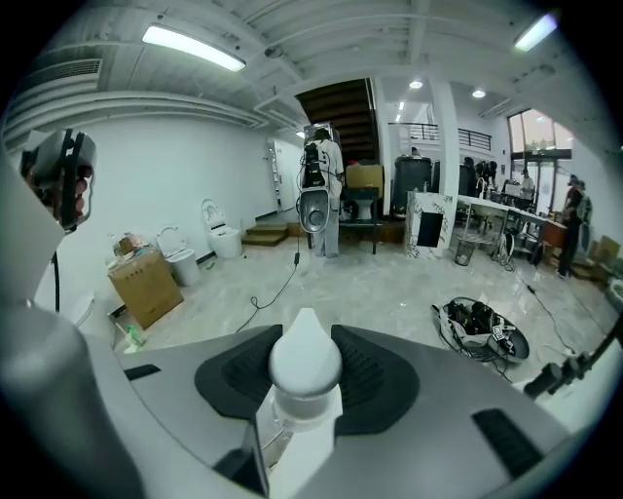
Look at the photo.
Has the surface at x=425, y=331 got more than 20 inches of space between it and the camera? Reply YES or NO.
YES
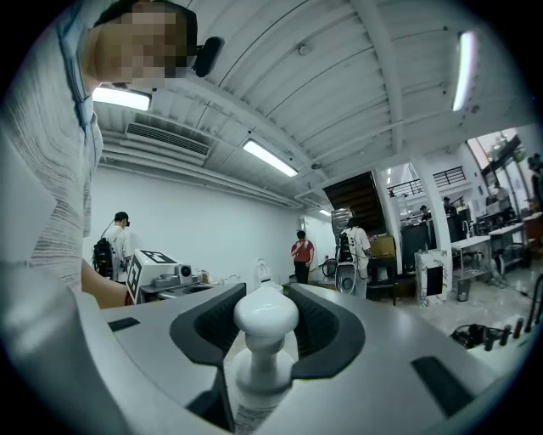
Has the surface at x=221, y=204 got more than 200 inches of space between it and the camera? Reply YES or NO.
NO
